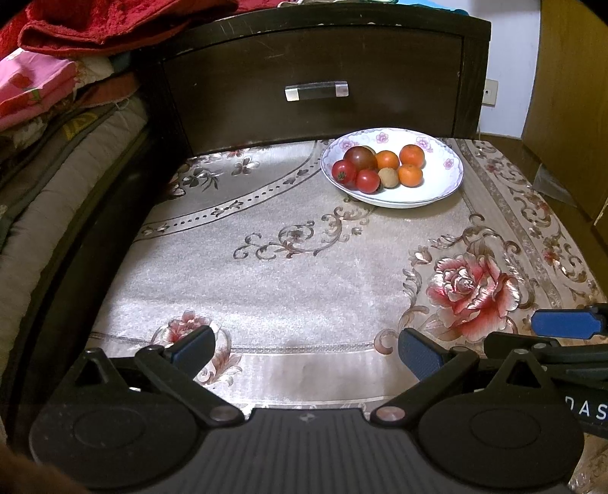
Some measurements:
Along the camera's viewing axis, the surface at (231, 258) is 292 millimetres out.
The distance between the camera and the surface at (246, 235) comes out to 312 millimetres.
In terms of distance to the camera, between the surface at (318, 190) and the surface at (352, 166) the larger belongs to the surface at (318, 190).
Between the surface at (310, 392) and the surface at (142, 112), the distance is 474 millimetres.
